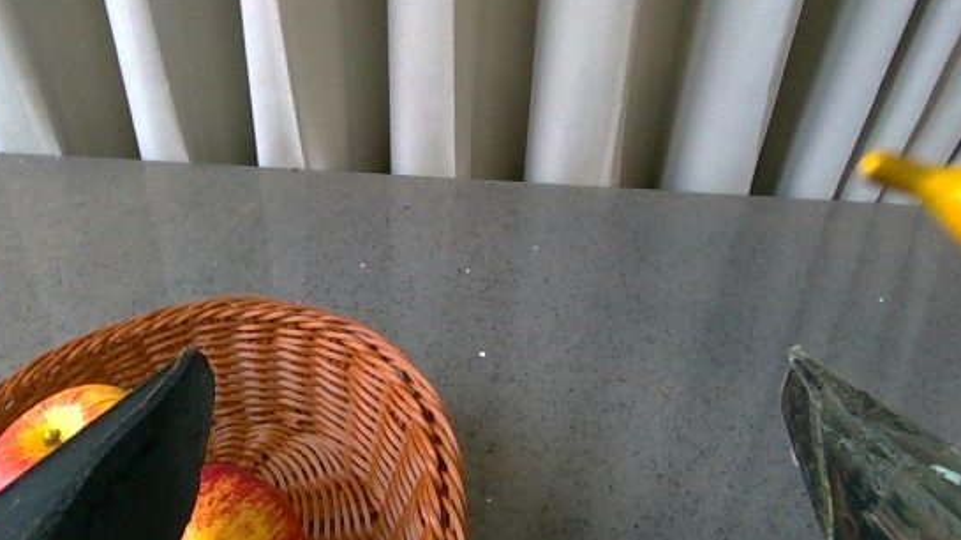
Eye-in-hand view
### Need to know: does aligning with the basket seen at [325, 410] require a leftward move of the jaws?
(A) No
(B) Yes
(B)

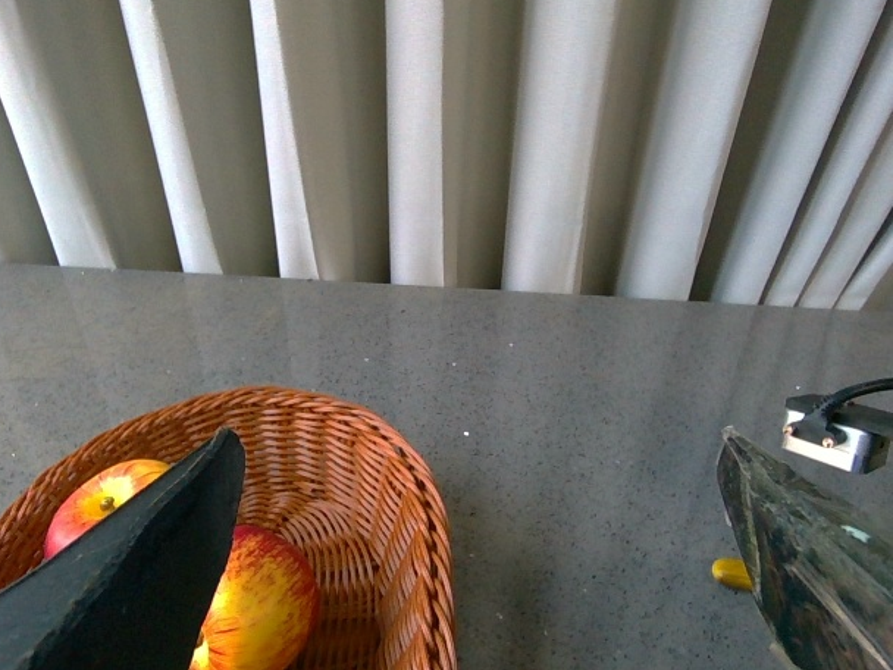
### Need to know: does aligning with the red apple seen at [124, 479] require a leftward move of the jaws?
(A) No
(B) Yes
(B)

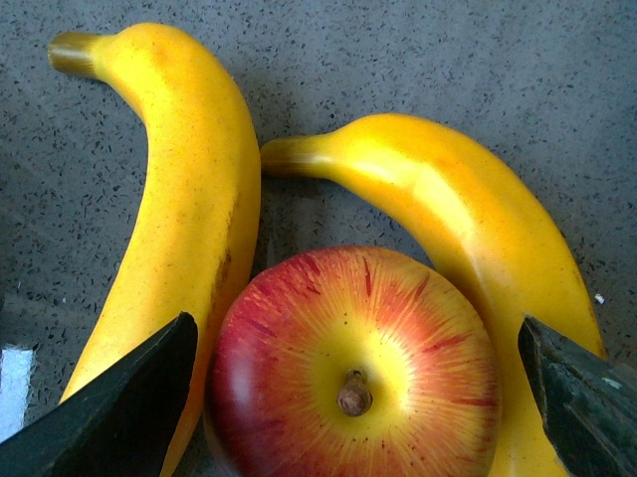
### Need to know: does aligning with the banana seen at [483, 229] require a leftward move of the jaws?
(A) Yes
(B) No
(B)

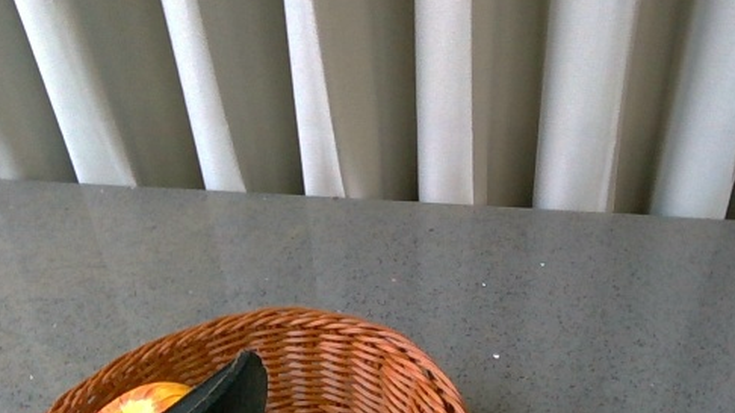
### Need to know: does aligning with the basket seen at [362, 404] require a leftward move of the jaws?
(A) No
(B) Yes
(B)

